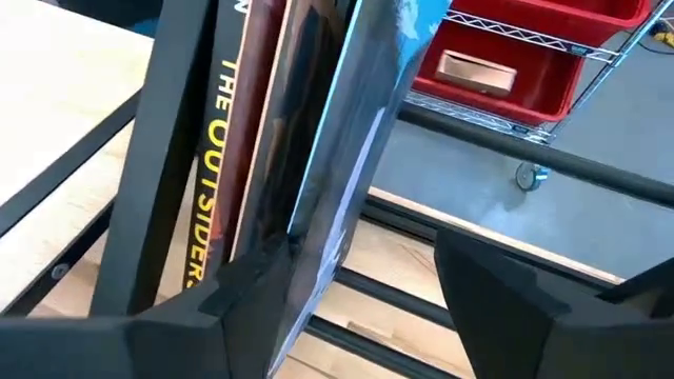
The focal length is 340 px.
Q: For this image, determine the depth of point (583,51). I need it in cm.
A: 107.4 centimeters
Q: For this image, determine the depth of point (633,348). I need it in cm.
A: 4.5 centimeters
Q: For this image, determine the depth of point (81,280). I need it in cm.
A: 29.7 centimeters
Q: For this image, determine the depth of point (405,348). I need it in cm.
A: 27.7 centimeters
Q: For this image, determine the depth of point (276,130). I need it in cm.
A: 11.1 centimeters
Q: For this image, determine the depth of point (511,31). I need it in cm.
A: 111.3 centimeters
